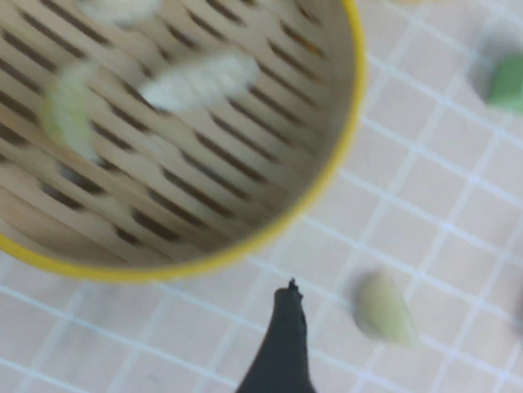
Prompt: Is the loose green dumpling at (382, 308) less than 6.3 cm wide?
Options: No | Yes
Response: Yes

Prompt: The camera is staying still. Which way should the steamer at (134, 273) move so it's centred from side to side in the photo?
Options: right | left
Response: right

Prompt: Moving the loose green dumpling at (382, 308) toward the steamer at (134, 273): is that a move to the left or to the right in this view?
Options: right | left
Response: left

